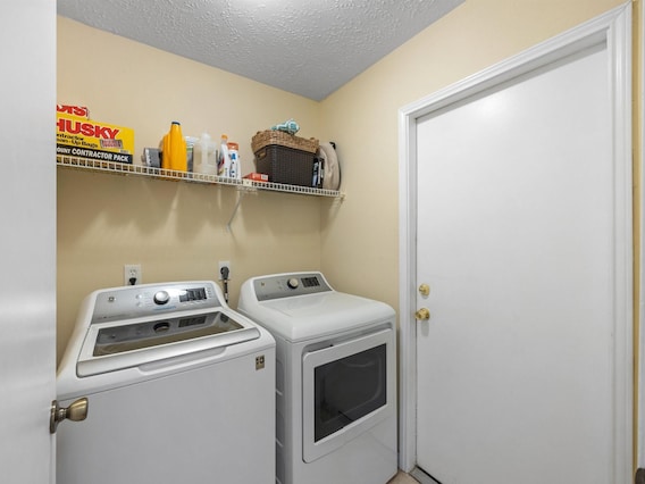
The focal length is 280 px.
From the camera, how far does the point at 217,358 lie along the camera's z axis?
107 cm

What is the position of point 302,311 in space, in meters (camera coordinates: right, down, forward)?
(-0.11, 0.38, 1.50)

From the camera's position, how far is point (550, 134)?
1213 mm

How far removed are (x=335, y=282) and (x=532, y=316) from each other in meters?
1.30

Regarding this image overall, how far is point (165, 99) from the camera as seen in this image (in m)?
1.75

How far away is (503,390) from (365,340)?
0.69 meters

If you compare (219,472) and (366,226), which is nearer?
(219,472)

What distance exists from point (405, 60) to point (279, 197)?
48.2 inches

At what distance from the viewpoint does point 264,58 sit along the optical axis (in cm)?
182

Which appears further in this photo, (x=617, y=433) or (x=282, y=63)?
(x=282, y=63)

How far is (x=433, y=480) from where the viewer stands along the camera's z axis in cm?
165

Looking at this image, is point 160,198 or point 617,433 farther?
point 160,198

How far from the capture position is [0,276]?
1.11 ft

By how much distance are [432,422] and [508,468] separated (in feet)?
1.32

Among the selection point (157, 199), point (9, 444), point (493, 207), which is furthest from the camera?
point (157, 199)

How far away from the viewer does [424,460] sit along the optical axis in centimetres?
170

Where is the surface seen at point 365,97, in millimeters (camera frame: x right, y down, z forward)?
(301, -1026, 1982)

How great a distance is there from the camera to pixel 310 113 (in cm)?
238

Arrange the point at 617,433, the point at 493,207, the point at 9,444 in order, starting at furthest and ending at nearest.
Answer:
1. the point at 493,207
2. the point at 617,433
3. the point at 9,444

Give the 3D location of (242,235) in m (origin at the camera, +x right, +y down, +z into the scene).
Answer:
(-0.58, -0.04, 2.02)

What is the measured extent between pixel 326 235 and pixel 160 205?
123 cm

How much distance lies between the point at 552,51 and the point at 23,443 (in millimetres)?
1894

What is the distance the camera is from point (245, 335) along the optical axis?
120 centimetres
